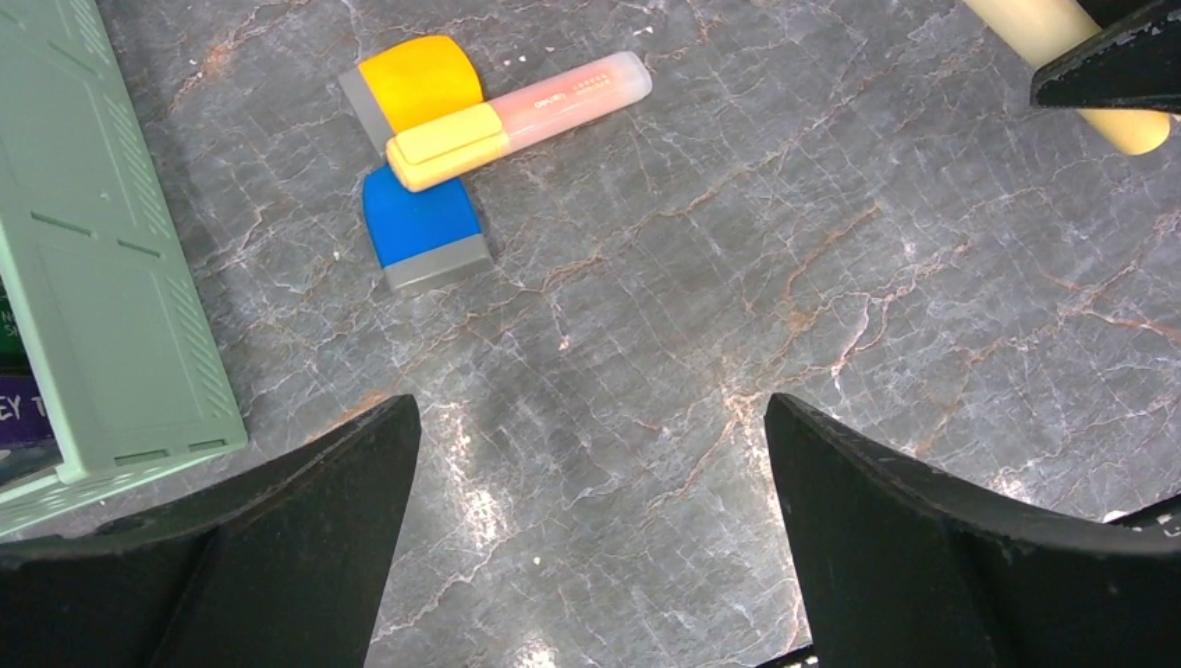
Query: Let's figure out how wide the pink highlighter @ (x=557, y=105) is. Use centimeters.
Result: Probably around 2.2 cm.
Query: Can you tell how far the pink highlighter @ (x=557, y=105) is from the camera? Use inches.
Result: Maybe 9.9 in.
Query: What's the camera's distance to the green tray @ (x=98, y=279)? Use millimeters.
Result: 199 mm or so.
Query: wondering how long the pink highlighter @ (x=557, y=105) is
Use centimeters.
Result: That's around 11.7 cm.
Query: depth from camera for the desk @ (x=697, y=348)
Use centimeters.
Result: 26.9 cm.
